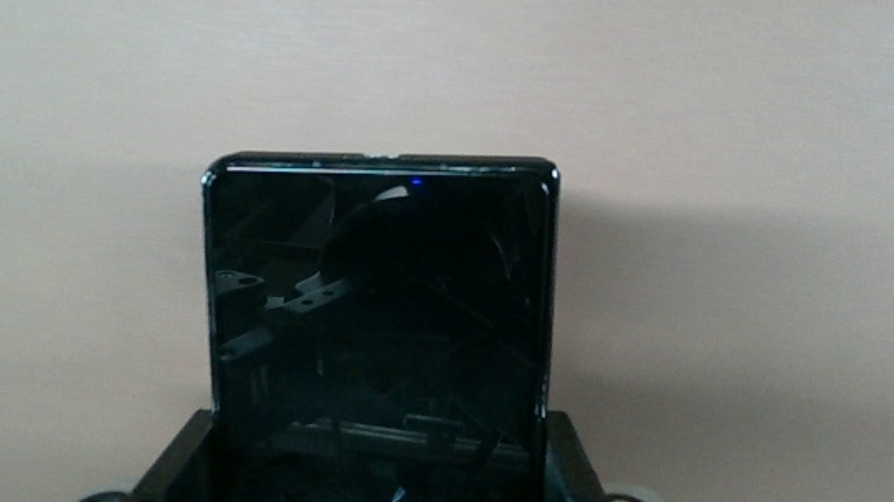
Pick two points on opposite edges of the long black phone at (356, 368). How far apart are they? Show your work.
Real size ≈ 6.8 cm
Edge pixels: (212, 368), (547, 368)
Apparent size = 547 - 212 = 335 px
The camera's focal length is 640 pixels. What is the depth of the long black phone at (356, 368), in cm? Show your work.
Distance from the camera = focal length · real size / apparent size = 640 · 6.8 / 335 = 13.0 cm
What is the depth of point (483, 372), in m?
0.127
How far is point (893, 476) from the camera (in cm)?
20.8
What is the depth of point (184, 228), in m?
0.202
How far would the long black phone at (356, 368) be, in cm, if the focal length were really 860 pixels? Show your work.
Distance from the camera = focal length · real size / apparent size = 860 · 6.8 / 335 = 17.5 cm
